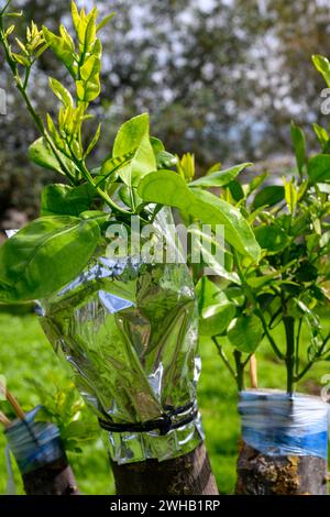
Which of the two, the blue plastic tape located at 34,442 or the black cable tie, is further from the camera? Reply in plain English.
Depth comparison of the blue plastic tape located at 34,442 and the black cable tie: the farther is the blue plastic tape.
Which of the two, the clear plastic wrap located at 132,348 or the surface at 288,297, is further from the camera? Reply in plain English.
Depth comparison of the clear plastic wrap located at 132,348 and the surface at 288,297: the farther is the surface at 288,297.
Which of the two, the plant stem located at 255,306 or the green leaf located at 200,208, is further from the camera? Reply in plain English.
Depth comparison of the plant stem located at 255,306 and the green leaf located at 200,208: the farther is the plant stem.
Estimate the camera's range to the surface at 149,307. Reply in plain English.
The surface at 149,307 lies at roughly 89.7 cm from the camera.
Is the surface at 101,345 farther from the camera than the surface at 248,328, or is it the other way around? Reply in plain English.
As for the surface at 101,345 and the surface at 248,328, the farther away is the surface at 248,328.
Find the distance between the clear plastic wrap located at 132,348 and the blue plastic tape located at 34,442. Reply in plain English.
The 3D distance between the clear plastic wrap located at 132,348 and the blue plastic tape located at 34,442 comes to 28.1 cm.
